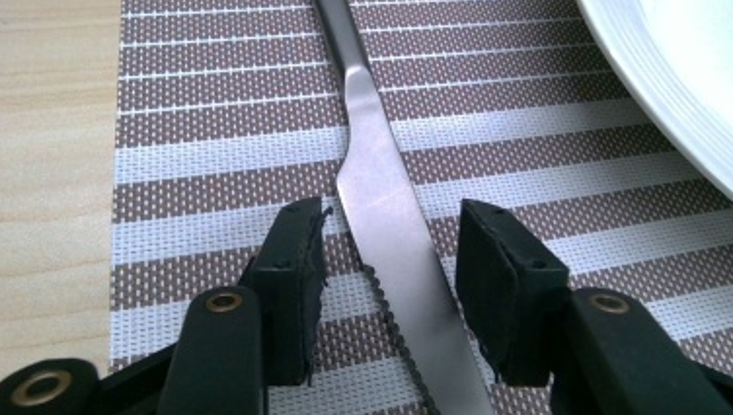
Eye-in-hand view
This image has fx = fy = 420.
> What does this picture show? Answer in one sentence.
A metal table knife lies on a striped woven placemat between the two black fingers of a gripper.
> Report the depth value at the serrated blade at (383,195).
12.0 centimetres.
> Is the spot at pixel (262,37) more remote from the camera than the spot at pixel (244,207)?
Yep.
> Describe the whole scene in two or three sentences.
A silver knife with a serrated edge rests on a brown and white striped placemat, with black gripper fingers on either side of its blade. Part of a white plate is visible at the upper right. A light wooden surface shows along the left side.
